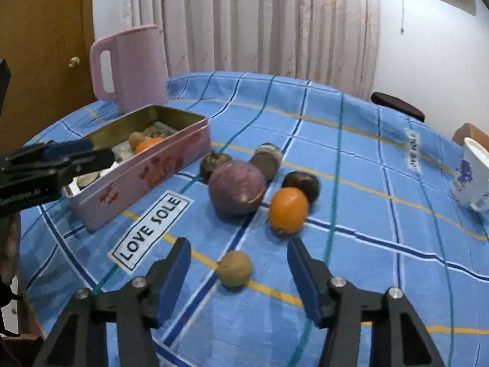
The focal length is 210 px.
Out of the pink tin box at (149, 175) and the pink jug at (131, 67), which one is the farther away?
The pink jug
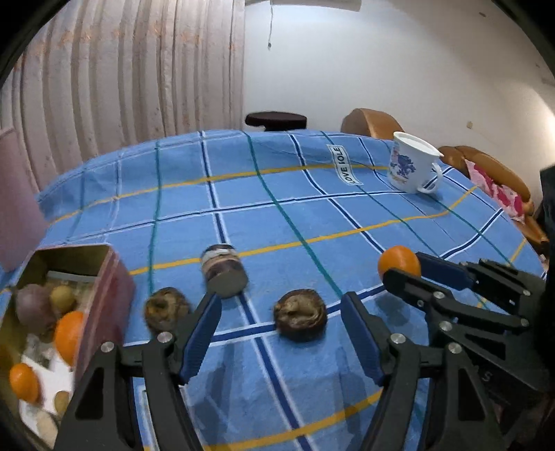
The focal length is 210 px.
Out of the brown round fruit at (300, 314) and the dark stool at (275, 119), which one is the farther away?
The dark stool
